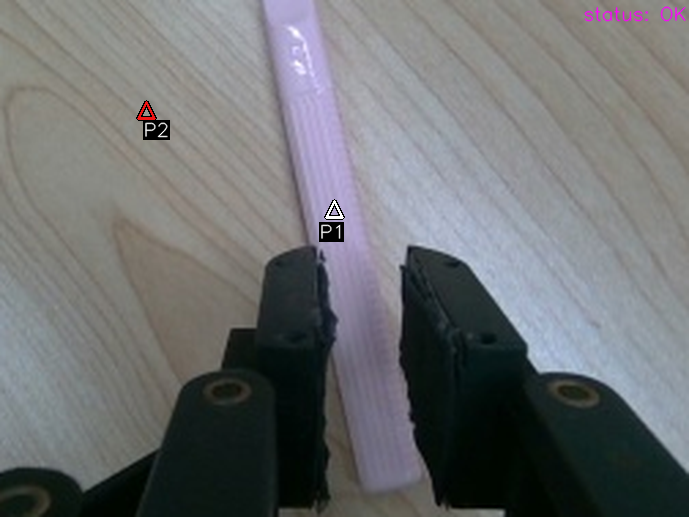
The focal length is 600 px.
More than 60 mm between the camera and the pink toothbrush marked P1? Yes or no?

yes

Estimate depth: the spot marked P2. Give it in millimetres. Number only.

137

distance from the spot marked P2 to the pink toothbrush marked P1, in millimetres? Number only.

51

